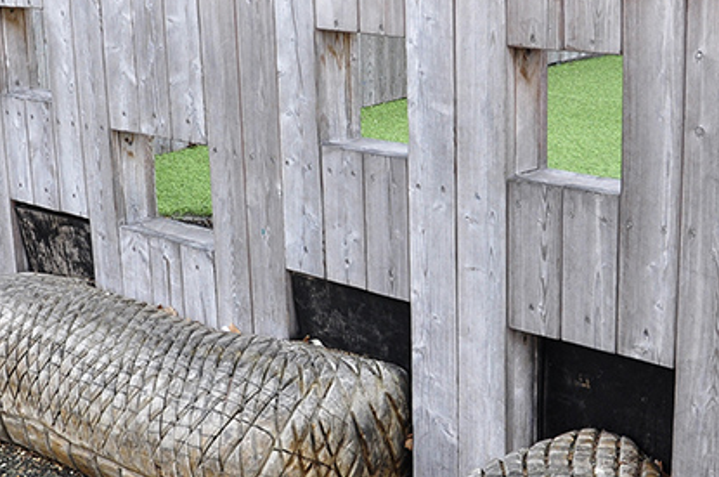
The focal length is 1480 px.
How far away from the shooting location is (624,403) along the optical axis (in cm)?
396

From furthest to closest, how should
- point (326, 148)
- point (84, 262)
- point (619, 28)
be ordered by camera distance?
1. point (84, 262)
2. point (326, 148)
3. point (619, 28)

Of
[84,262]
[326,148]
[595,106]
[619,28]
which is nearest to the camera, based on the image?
[619,28]

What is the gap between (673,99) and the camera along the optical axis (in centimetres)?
351

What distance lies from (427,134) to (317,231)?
60 cm

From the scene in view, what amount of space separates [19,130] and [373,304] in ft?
6.02

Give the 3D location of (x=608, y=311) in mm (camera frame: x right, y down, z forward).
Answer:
(633, 186, 3780)

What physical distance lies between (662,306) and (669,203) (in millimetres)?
257

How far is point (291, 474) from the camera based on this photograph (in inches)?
163

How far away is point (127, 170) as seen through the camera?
17.5 feet

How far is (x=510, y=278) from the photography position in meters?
3.99

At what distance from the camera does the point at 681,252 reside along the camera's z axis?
3.57 meters

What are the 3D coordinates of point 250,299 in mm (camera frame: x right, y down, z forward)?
(-361, 200, 4856)

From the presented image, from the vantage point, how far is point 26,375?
187 inches

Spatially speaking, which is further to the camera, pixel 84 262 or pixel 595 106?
pixel 595 106

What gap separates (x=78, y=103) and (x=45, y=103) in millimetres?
252

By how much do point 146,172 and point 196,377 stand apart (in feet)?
3.93

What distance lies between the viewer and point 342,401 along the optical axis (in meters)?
4.30

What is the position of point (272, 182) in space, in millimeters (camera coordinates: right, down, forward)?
(-273, -173, 4634)

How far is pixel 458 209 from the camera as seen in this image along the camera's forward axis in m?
4.07

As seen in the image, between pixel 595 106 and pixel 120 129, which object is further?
pixel 595 106

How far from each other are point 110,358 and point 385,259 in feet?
3.13
